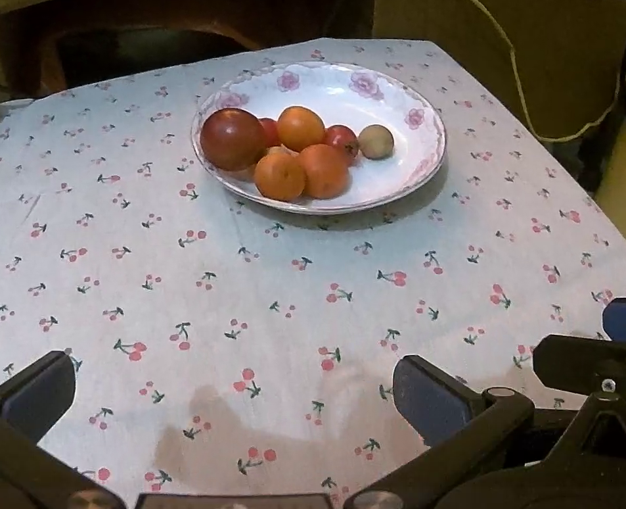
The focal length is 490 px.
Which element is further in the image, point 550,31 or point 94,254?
point 550,31

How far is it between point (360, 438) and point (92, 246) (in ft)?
0.682

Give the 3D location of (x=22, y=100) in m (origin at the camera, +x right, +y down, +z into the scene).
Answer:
(-0.284, -0.155, 0.409)

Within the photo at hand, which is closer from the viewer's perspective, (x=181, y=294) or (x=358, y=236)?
(x=181, y=294)

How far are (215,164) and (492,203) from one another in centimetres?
20.1

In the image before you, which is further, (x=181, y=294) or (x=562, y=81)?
(x=562, y=81)

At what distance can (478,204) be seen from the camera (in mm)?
343

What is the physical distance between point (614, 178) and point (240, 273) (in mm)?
635

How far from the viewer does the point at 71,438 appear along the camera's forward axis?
213 mm

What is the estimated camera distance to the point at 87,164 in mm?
358

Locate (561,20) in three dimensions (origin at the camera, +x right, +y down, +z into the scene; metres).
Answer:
(0.345, -0.302, 0.541)

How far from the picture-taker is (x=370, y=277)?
29.8cm

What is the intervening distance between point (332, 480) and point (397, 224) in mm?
173

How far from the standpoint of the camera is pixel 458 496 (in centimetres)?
6.1

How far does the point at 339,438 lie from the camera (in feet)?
0.750

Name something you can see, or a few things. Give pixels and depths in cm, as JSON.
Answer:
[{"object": "large dark-red fruit", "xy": [231, 138], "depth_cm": 30.3}, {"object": "table", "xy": [98, 262], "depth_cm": 29.3}]

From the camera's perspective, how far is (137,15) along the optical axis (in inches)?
18.29

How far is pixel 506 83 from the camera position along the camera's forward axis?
22.91 inches
